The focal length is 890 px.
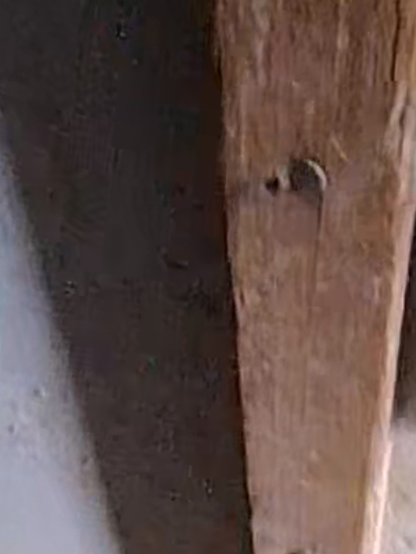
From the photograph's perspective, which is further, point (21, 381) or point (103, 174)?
point (21, 381)

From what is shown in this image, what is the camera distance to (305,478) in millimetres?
234

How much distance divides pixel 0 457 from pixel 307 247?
187 millimetres

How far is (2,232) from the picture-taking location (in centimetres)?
24.5

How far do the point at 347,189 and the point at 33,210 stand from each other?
100mm

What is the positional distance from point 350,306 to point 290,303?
13 mm

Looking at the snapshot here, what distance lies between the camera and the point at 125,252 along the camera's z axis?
23.9cm

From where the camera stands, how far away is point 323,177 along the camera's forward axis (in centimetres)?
16.5

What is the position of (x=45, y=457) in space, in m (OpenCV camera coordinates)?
(-0.057, 0.064, 0.316)

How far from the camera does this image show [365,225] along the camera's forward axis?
16.9 cm

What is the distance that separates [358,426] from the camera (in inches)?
8.45

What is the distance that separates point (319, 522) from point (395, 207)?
11.9 cm

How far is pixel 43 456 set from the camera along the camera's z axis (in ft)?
1.036

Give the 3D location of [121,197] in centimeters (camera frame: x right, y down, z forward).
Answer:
(-2.1, -1.9, 22.7)

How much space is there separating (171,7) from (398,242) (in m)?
0.061

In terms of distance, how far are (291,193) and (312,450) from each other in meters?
0.082

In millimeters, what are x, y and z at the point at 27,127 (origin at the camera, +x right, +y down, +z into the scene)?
(-42, -35, 217)

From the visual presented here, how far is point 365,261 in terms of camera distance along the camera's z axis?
176 mm

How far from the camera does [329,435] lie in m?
0.220

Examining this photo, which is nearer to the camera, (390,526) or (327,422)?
(327,422)
